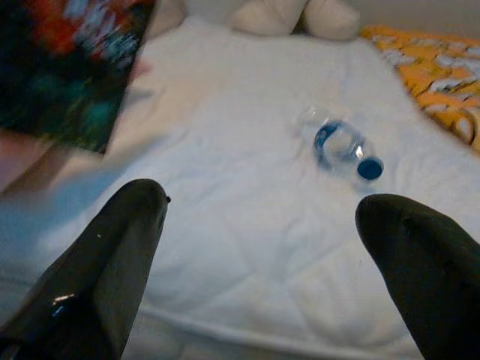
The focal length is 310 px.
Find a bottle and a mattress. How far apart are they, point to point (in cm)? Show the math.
Bottle: at (343, 151), depth ≈ 43.2 cm
Mattress: at (264, 265), depth ≈ 33.0 cm
Gap in the image plane ≈ 18.0 cm
Depth gap = 43.2 − 33.0 = 10.2 cm
Distance = √(gap in the image plane² + depth gap²) = √(18.0² + 10.2²) = 20.7 cm
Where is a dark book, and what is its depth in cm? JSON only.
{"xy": [69, 52], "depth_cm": 29.2}
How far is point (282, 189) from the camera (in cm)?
40.2
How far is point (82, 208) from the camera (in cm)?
37.1
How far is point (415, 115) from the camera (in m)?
0.621
